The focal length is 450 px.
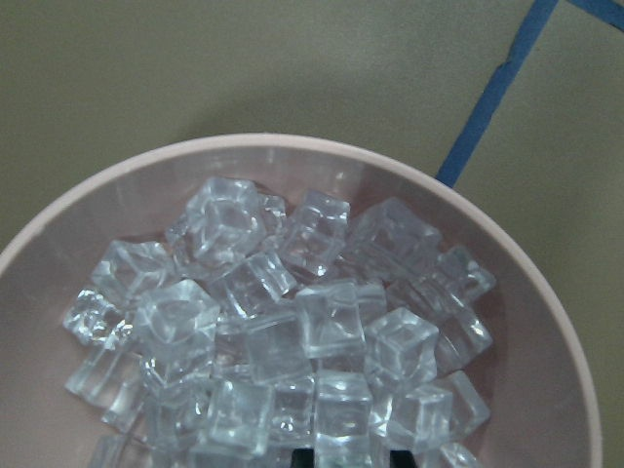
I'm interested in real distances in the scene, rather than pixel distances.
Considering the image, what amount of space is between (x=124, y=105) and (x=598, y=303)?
0.258 meters

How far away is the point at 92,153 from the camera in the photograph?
0.227 metres

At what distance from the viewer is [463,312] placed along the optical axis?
164 millimetres

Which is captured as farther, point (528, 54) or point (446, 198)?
point (528, 54)

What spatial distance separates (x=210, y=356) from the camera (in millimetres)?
179

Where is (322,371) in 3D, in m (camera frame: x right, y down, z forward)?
(0.003, 0.053, 0.171)

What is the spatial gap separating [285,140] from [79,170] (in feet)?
0.496

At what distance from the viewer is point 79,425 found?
18.8 cm

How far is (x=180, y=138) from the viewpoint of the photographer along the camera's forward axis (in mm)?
225

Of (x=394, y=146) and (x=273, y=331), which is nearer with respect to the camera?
(x=273, y=331)

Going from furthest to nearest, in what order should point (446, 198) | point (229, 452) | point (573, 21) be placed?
point (573, 21)
point (229, 452)
point (446, 198)

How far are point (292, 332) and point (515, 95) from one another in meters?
0.157

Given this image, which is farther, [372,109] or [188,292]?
[372,109]

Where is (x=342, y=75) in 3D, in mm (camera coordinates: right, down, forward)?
(14, -77, 220)

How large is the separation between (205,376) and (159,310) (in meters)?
0.032

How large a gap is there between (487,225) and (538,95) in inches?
5.03

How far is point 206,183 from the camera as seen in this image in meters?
0.160

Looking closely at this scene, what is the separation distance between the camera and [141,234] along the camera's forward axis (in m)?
0.176

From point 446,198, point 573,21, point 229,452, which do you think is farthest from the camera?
point 573,21

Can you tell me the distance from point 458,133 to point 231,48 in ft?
0.390

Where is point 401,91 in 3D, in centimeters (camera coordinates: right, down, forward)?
(4.3, -6.9, 22.0)

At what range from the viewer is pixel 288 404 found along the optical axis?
16.8cm

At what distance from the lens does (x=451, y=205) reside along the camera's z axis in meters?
0.128
